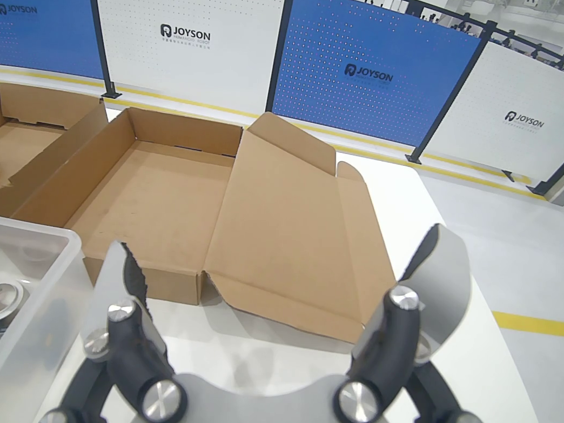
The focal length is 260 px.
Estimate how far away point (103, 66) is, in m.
2.248
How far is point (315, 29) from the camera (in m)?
1.895
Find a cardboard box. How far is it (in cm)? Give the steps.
Position in the image: (281, 229)
Edge pixels: (55, 170), (383, 244)
Size in the image = sqrt((383 - 55)^2 + (244 - 170)^2) = 336 px
Physical size ≈ 48.2 cm
Depth = focal length * physical size / size in the image = 260 * 48.2 / 336 = 37.3 cm
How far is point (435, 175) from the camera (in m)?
2.281
